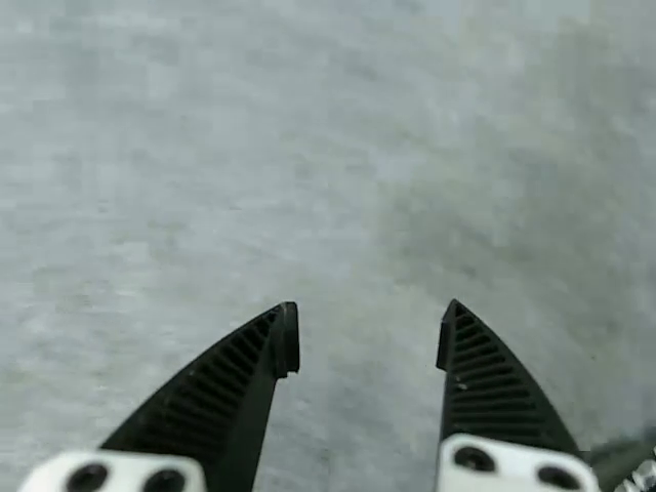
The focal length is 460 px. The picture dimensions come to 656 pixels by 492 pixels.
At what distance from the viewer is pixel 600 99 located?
6.89 inches

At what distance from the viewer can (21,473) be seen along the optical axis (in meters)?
0.224

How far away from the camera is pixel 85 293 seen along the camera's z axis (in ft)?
0.635

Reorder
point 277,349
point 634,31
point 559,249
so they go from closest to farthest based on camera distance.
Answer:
point 277,349 < point 634,31 < point 559,249

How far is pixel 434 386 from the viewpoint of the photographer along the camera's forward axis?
215 millimetres

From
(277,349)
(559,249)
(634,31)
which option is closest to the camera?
(277,349)

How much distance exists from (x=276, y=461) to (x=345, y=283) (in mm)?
99

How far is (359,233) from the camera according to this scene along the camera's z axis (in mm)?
189

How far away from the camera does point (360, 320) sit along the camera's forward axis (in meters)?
0.202

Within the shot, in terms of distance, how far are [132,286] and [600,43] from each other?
0.660 ft

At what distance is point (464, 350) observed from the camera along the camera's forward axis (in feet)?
0.346

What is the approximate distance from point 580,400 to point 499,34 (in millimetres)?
169

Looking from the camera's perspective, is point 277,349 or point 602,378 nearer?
point 277,349

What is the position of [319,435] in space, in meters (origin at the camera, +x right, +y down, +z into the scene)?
(0.002, 0.092, 0.222)

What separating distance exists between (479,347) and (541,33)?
12.4 cm

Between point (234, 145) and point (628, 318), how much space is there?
0.611 feet

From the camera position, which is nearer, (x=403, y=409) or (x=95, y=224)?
(x=95, y=224)

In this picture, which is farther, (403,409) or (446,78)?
(403,409)

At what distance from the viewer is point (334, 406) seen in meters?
0.217

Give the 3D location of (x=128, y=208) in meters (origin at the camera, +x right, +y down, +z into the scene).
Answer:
(-0.073, -0.012, 0.182)

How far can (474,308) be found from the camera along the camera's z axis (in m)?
0.202

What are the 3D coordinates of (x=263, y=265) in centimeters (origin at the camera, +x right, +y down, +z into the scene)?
(-2.1, 1.1, 19.2)

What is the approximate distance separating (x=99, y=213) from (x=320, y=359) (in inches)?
4.33
